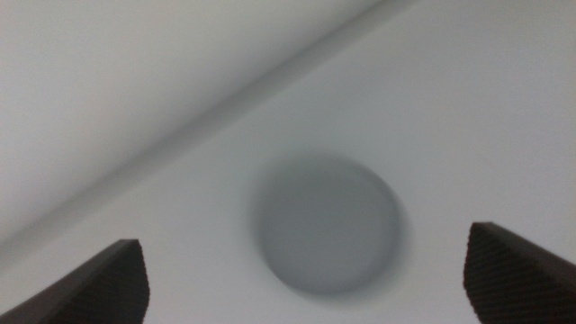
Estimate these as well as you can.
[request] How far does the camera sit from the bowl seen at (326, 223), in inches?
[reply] The distance from the camera to the bowl seen at (326, 223) is 21.1 inches.
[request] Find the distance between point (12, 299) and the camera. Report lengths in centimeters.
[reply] In camera coordinates, point (12, 299) has a depth of 50.0 centimeters.
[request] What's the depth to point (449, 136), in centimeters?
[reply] The estimated depth of point (449, 136) from the camera is 62.0 centimeters.
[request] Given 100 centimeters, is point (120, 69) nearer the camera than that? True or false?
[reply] True.
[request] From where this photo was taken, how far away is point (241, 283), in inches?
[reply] The distance between the lens and point (241, 283) is 19.2 inches.
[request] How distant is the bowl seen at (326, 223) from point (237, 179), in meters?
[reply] Point (237, 179) and the bowl seen at (326, 223) sit about 0.149 meters from each other.
